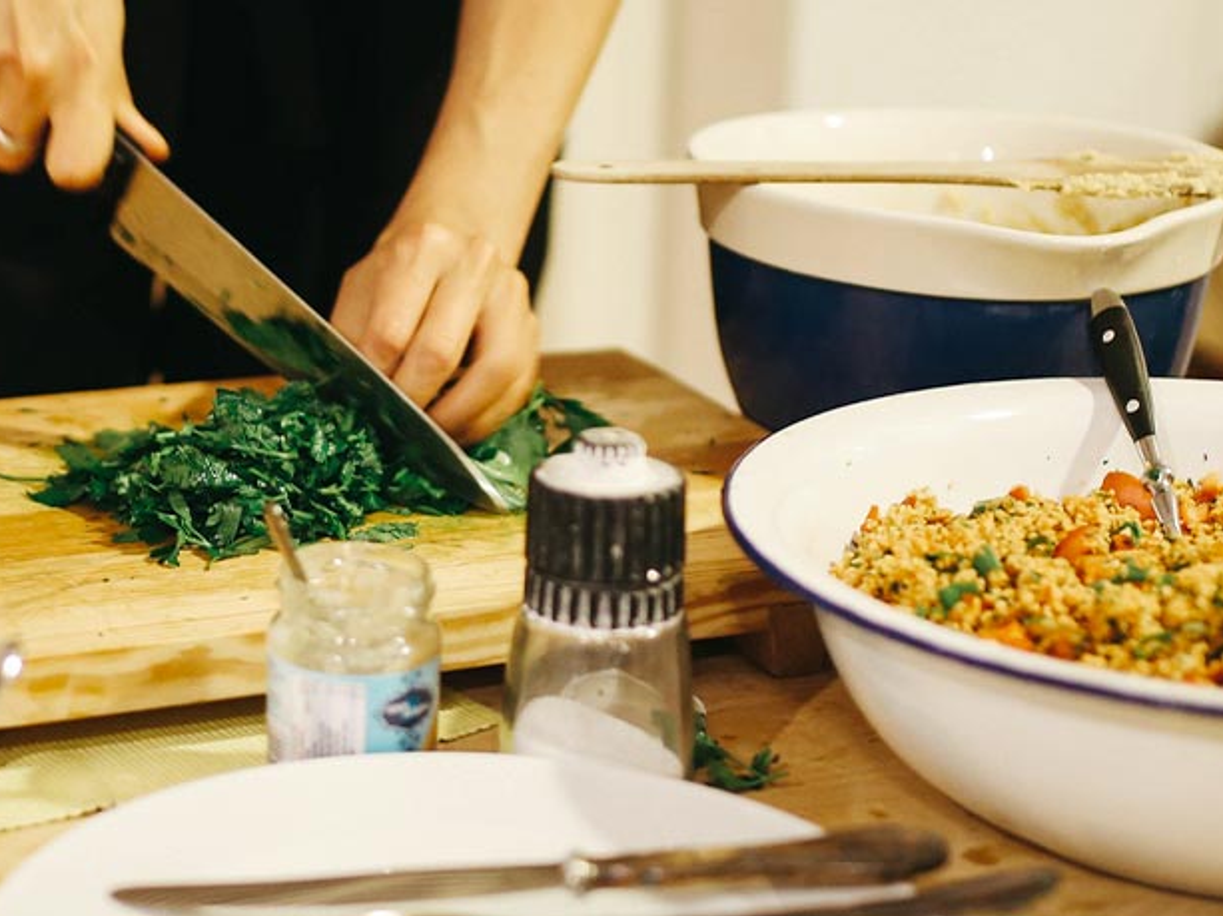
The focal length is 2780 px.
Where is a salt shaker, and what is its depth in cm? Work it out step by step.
Position in the image: (605, 613)
Endpoints: (605, 763), (607, 428)
Apparent span = √((607 − 605)² + (763 − 428)²) = 335 px
Real span ≈ 9.7 cm
Distance from the camera = focal length × real span / apparent span = 2780 × 9.7 / 335 = 80.5 cm
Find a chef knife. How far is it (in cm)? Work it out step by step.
Position in the image: (272, 316)
Endpoints: (110, 180), (515, 507)
Apparent span = √((515 − 110)² + (507 − 180)²) = 521 px
Real span ≈ 19.5 cm
Distance from the camera = focal length × real span / apparent span = 2780 × 19.5 / 521 = 104.0 cm
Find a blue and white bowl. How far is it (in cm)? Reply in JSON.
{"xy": [936, 260], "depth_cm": 103.3}
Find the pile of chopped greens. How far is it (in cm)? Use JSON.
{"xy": [282, 465], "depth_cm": 100.8}
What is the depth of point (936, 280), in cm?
103.6
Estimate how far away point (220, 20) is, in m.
1.307
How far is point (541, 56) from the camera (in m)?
1.227
